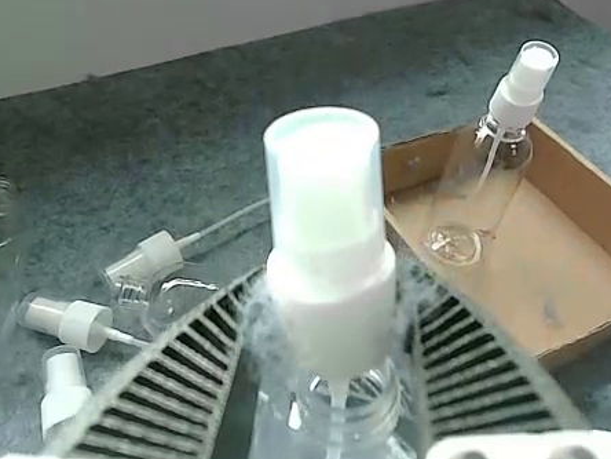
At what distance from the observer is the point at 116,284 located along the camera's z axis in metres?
0.331

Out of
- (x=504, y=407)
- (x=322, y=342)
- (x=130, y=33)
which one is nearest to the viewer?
(x=504, y=407)

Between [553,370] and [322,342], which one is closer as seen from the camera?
[322,342]

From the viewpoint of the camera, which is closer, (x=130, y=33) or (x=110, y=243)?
(x=110, y=243)

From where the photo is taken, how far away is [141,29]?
468 mm

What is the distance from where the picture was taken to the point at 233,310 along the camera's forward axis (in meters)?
0.116

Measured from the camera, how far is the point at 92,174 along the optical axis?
0.402m

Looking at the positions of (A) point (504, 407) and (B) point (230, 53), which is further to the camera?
(B) point (230, 53)

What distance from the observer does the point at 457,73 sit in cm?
53.3

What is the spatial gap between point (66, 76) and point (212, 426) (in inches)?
16.80

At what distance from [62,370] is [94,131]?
0.192 m

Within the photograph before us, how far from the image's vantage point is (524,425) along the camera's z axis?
0.291ft

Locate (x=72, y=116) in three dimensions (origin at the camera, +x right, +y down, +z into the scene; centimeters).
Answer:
(-16.4, -8.0, 43.8)

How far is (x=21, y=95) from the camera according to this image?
1.472 ft

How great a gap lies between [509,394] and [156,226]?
0.308 m

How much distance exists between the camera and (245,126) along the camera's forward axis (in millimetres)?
451

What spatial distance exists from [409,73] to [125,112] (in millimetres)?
237

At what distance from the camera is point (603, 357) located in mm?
344

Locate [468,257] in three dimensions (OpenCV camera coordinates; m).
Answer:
(0.100, 0.017, 0.382)

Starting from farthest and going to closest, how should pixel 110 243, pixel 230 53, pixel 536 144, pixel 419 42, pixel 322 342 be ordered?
pixel 419 42
pixel 230 53
pixel 536 144
pixel 110 243
pixel 322 342

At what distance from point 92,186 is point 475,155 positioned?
0.768 ft

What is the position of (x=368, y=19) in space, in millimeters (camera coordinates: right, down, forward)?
(60, -200, 585)

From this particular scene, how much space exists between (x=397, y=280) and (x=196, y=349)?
0.125ft
